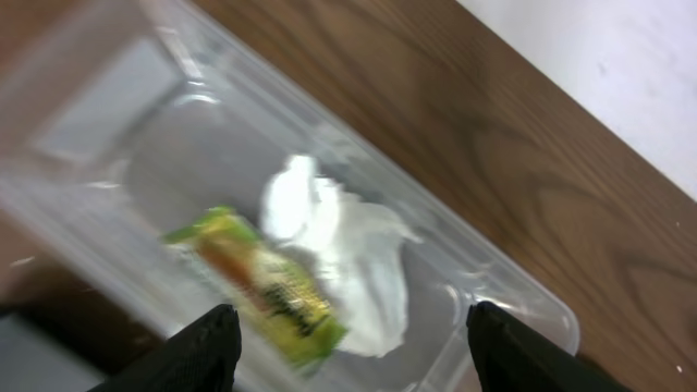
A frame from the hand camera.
The yellow-green wrapper sits 0.148 metres from the gripper's fingertips.
From the fingertips, the distance to the white tissue paper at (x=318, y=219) comes to 0.157 metres.
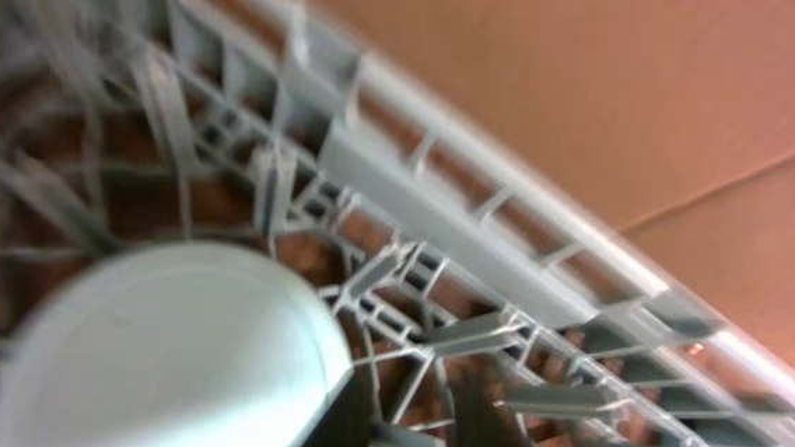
The dishwasher rack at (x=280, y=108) sits 0.176 metres from the gripper's fingertips.
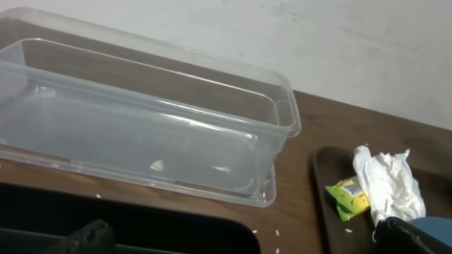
The white tissue paper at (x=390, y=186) sits 0.316 metres from the gripper's fingertips.
